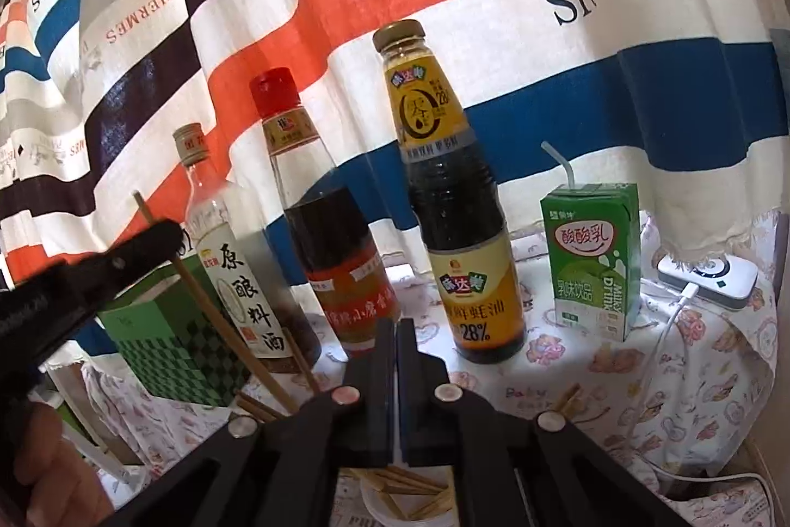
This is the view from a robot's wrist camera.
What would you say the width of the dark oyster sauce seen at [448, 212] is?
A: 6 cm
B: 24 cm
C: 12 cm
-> A
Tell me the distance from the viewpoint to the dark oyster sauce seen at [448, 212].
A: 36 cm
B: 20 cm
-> B
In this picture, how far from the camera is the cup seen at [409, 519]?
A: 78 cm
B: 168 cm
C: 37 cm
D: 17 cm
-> D
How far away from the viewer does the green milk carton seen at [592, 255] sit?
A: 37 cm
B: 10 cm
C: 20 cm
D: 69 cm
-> C
